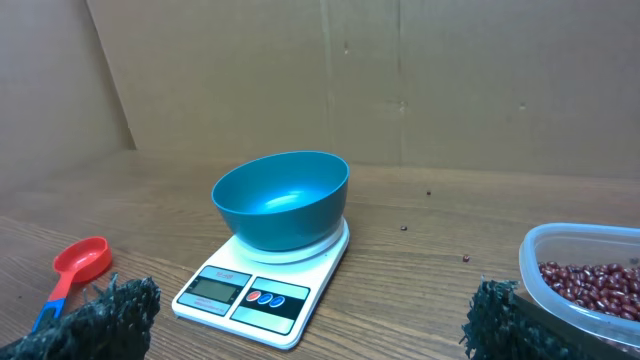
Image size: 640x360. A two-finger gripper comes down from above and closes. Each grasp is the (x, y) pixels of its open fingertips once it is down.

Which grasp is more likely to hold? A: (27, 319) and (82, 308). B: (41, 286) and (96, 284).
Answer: B

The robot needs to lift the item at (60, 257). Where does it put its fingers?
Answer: [[53, 274], [91, 288]]

